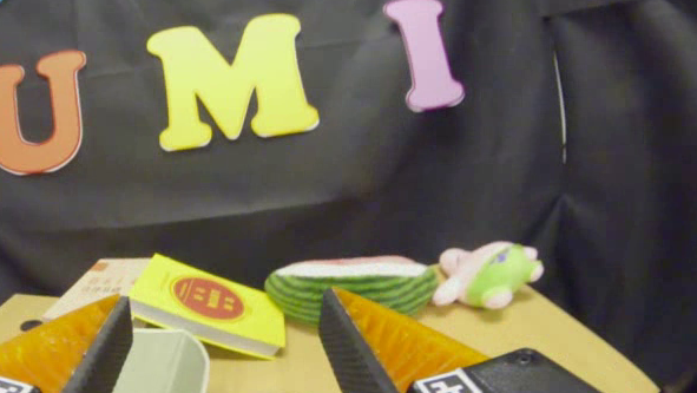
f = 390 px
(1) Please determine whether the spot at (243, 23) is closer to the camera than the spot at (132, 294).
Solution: no
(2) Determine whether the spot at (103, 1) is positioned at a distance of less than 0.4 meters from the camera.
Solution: no
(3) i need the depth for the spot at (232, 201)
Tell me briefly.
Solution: About 0.830 meters.
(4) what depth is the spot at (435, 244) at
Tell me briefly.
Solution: Approximately 1.016 meters.
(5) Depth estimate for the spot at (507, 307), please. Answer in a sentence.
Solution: I'd say 0.657 meters.
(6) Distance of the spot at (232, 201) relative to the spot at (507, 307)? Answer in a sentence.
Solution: It's about 0.632 meters.
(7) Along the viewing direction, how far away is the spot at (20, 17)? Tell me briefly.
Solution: Close to 0.611 meters.
